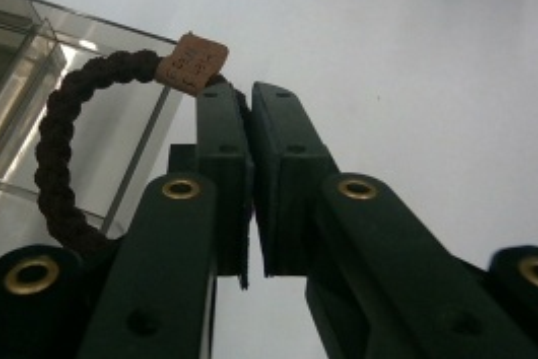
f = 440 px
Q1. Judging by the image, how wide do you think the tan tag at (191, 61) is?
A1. 0.011 m

